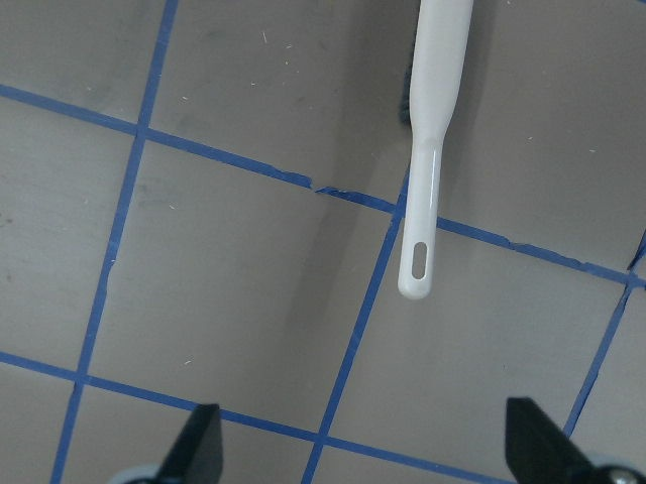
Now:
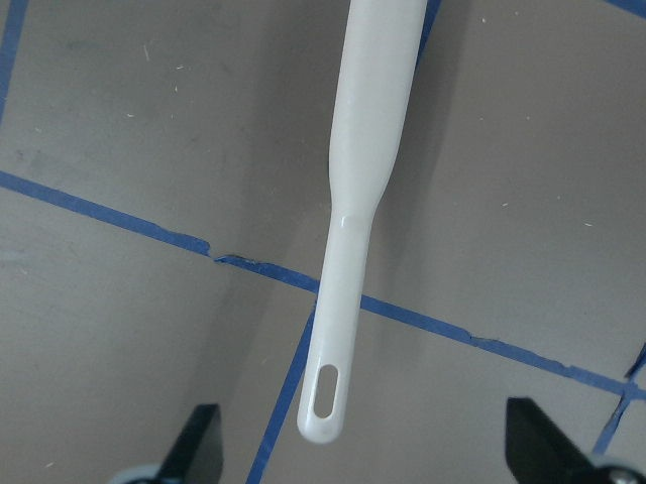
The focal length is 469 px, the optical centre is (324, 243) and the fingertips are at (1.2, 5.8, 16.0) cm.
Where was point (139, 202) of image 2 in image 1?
[259, 149]
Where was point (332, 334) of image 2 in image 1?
[421, 222]
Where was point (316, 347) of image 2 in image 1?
[410, 230]
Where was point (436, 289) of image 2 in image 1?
[482, 206]
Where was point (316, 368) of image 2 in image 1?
[412, 244]
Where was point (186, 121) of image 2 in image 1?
[294, 86]
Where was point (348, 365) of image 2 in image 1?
[432, 245]
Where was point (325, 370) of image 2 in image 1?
[418, 246]
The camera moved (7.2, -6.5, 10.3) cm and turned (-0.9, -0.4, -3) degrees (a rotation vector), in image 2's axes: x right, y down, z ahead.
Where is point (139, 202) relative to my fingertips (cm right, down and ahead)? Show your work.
Same point in image 1: (259, 149)
Lens distortion: small
With the camera's turn undone = (259, 149) rotated by (0.9, 0.4, 3) degrees = (267, 138)
Parallax in x = 267 − 139 = 128 px
Pixels from centre = 267 − 324 = -57 px
Depth = (focal length × move right − pixels from centre × move ahead) / parallax = (469 × 7.2 − (-57) × 10.3) / 128 = (3376.8 − (-587.1)) / 128 = 3963.9 / 128 = 31.0 cm
Right of the camera = (x − centre x) × depth / focal length = (139 − 324) × 31.0 / 469 = -12.2 cm
Down from the camera = (y − centre y) × depth / focal length = (202 − 243) × 31.0 / 469 = -2.7 cm
From the fingertips = (right, down, depth) − fingertips = (-12.2, -2.7, 31.0) − (1.2, 5.8, 16.0) = (-13.4, -8.5, 15.0) cm
Between the fingers? no
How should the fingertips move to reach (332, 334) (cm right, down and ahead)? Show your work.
Same point in image 1: (421, 222)
Lens distortion: small
With the camera's turn undone = (421, 222) rotated by (0.9, 0.4, 3) degrees = (426, 220)
Parallax in y = 220 − 334 = -114 px
Pixels from centre = 220 − 243 = -23 px
Depth = (focal length × move down − pixels from centre × move ahead) / parallax = (469 × (-6.5) − (-23) × 10.3) / (-114) = (-3048.5 − (-236.9)) / (-114) = -2811.6 / (-114) = 24.7 cm
Right of the camera = (x − centre x) × depth / focal length = (332 − 324) × 24.7 / 469 = 0.4 cm
Down from the camera = (y − centre y) × depth / focal length = (334 − 243) × 24.7 / 469 = 4.8 cm
From the fingertips = (right, down, depth) − fingertips = (0.4, 4.8, 24.7) − (1.2, 5.8, 16.0) = (-0.8, -1.0, 8.7) cm
Between the fingers? no
